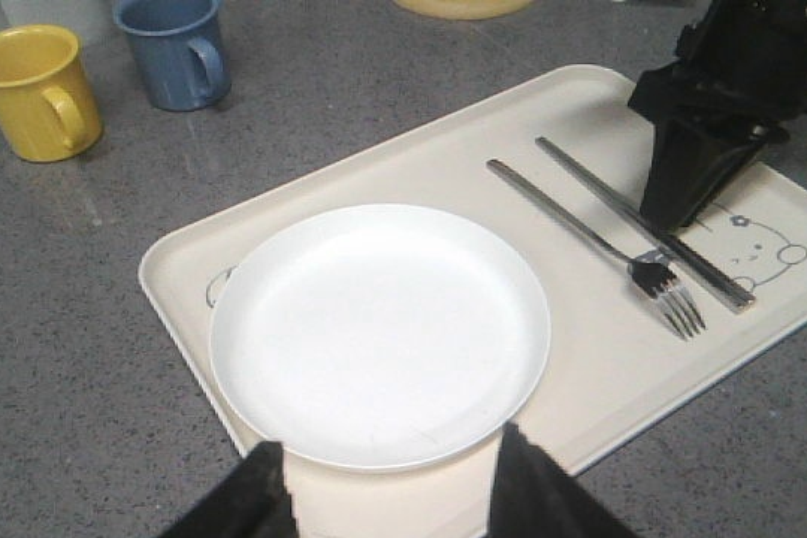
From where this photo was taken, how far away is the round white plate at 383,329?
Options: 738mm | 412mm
412mm
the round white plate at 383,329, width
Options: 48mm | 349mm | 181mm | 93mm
181mm
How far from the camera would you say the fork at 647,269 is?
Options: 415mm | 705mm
415mm
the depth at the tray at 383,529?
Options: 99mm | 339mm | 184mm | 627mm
339mm
